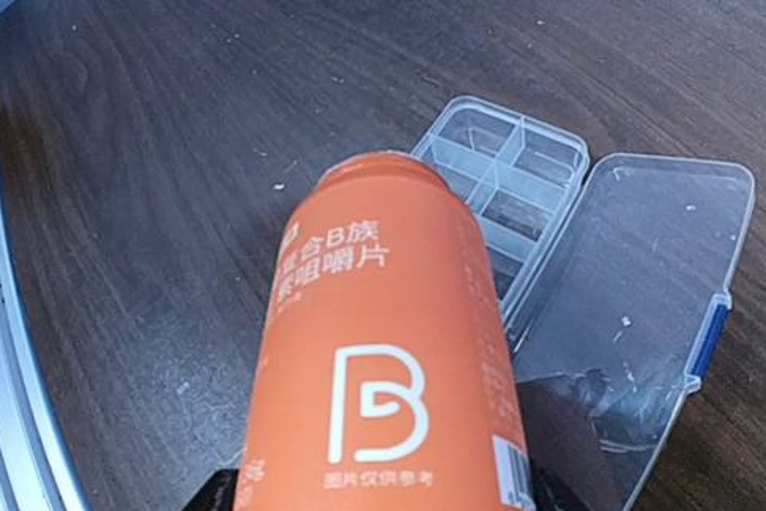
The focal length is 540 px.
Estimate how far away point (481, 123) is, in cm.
22.3
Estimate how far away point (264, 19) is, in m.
0.324
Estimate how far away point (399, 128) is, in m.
0.249
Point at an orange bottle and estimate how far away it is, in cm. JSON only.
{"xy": [385, 473], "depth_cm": 6.5}
